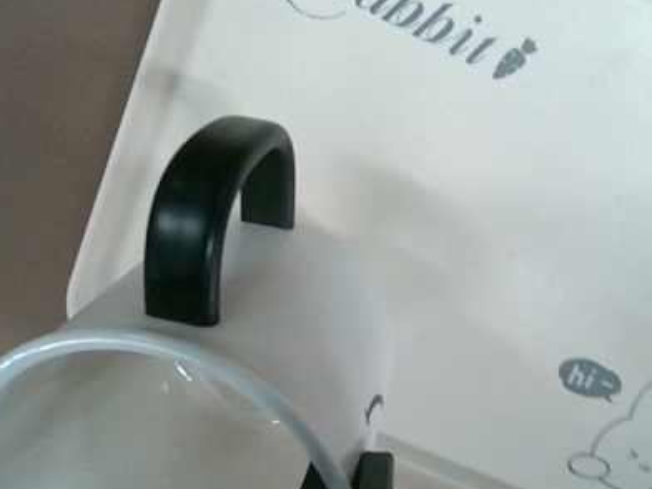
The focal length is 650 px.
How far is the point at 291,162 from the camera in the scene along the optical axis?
17.5cm

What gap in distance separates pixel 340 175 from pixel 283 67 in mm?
42

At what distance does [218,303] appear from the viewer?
135 millimetres

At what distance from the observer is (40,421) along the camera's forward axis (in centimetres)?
16.5

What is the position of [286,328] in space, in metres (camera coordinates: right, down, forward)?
(-0.009, 0.019, 0.147)

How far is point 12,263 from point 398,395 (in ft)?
0.526

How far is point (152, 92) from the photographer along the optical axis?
230 millimetres

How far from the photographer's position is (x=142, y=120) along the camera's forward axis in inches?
9.19

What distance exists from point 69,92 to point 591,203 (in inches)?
7.51

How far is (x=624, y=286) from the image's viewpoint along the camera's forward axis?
0.771ft

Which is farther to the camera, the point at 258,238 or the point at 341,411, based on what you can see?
the point at 258,238

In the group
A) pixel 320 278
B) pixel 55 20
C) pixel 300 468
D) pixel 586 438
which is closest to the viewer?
pixel 320 278

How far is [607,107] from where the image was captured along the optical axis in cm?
21.5

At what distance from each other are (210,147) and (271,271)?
0.129 ft

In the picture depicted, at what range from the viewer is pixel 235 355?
5.14 inches

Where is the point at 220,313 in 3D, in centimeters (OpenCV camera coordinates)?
(-2.2, 1.5, 14.0)

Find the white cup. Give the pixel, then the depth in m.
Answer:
(270, 361), 0.134 m

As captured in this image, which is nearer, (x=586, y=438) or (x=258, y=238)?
(x=258, y=238)
